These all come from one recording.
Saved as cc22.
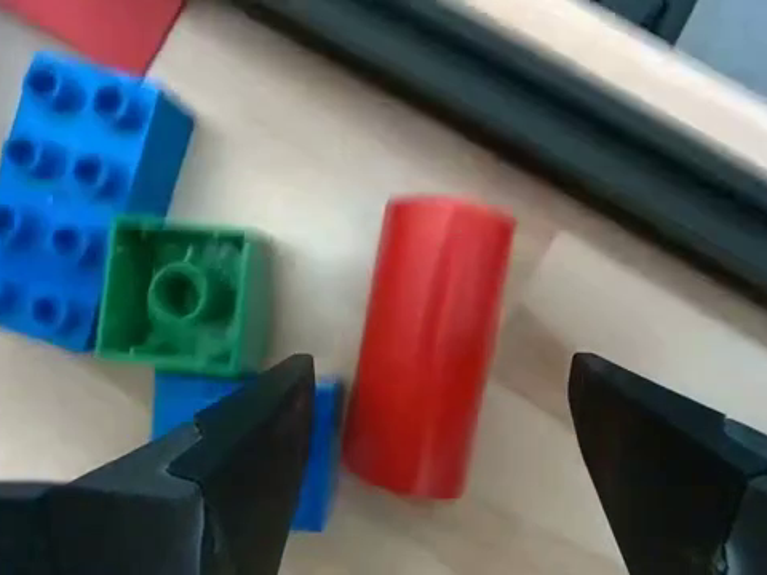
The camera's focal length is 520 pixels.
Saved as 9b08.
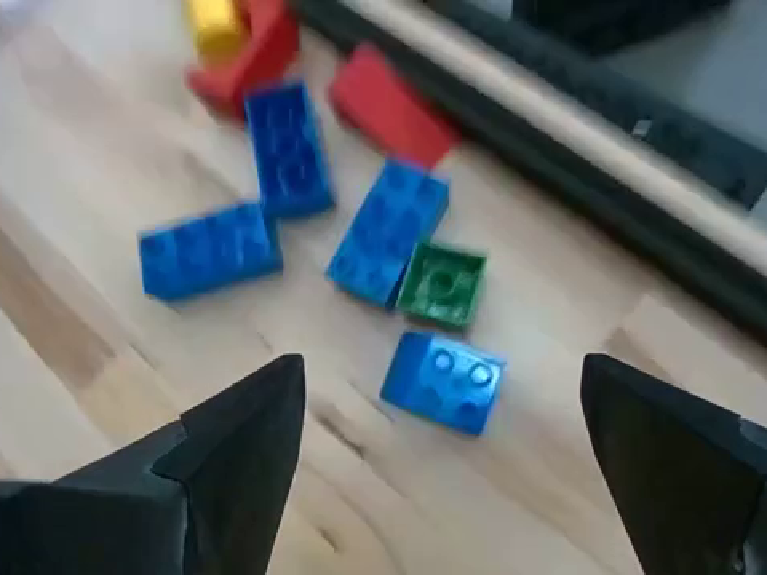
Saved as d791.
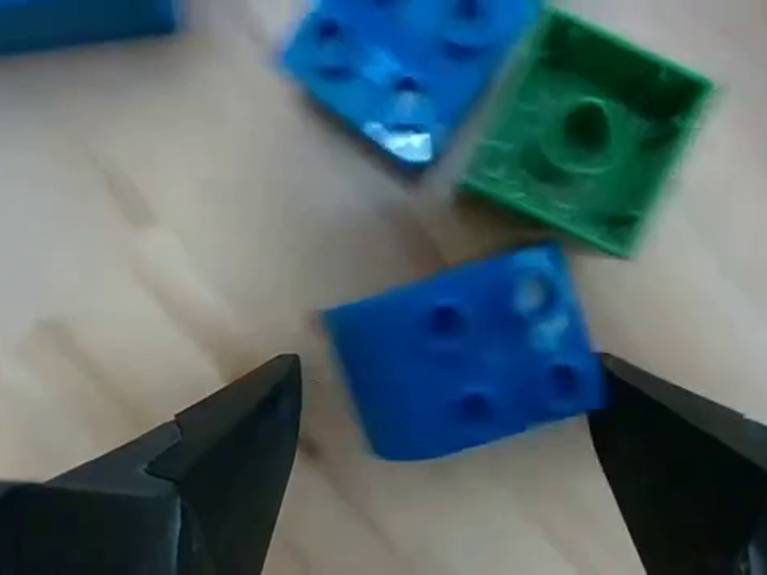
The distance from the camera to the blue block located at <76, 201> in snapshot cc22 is 116 mm.
